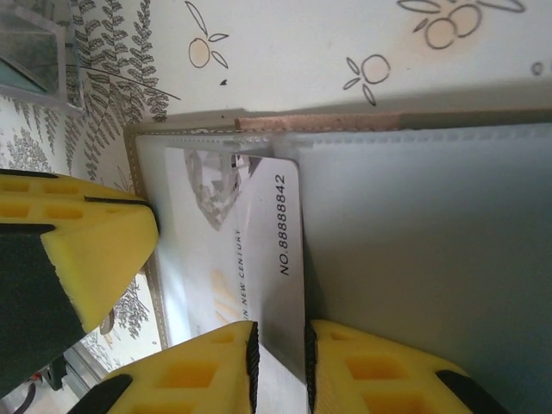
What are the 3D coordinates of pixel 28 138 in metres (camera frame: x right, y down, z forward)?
(-0.142, -0.039, 0.189)

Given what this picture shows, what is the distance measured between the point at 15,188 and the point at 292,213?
0.094 metres

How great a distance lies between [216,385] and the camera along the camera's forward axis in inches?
2.41

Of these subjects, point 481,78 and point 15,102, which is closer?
point 481,78

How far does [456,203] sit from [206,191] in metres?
0.066

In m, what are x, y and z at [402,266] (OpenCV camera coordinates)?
(0.026, 0.013, 0.071)

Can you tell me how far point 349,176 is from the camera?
71 mm

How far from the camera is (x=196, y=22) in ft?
0.301

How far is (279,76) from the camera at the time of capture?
0.081 metres

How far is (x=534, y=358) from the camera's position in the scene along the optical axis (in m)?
0.062

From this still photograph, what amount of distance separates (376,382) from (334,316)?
24 millimetres

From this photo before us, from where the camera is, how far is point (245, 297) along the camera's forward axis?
0.329ft

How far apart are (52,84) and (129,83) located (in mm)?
43

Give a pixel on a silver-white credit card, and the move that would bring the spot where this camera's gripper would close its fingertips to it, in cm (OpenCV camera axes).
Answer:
(250, 233), offset (-0.9, -2.8, -0.2)

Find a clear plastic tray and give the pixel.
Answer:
(34, 52)

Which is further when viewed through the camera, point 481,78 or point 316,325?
point 316,325

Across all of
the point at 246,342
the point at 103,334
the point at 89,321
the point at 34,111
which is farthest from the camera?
the point at 103,334

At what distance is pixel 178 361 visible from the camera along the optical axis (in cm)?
7.1

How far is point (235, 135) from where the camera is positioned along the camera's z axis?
0.091 meters
